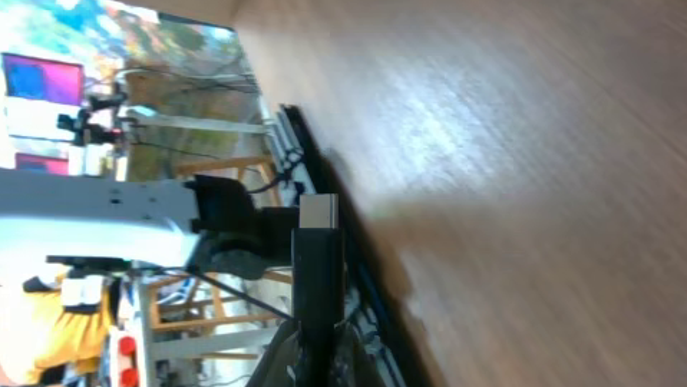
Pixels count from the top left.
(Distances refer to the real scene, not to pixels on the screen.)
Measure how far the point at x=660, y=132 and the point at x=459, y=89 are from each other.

15.0 centimeters

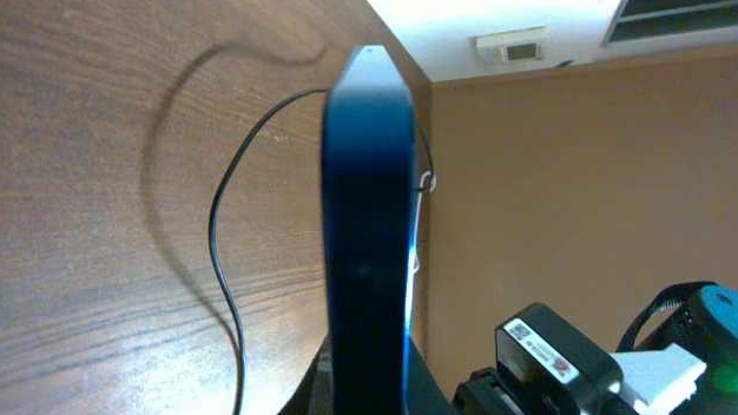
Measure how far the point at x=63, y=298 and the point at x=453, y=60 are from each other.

80.4 centimeters

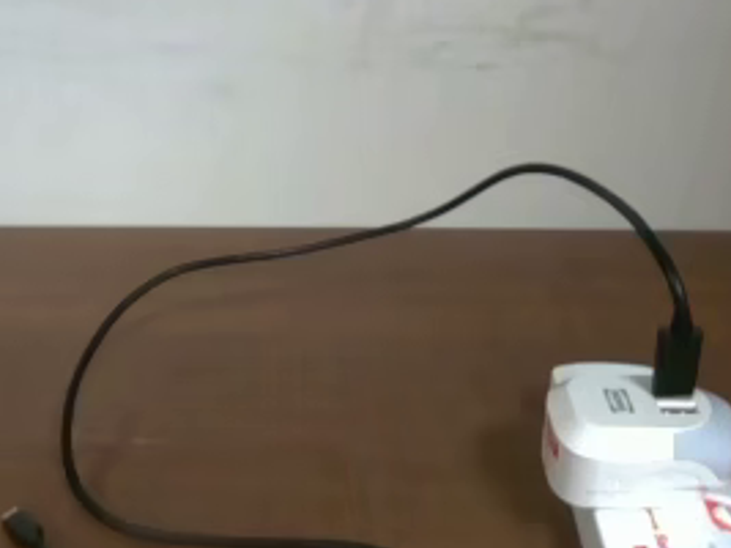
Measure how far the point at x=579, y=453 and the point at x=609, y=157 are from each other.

32.8 centimeters

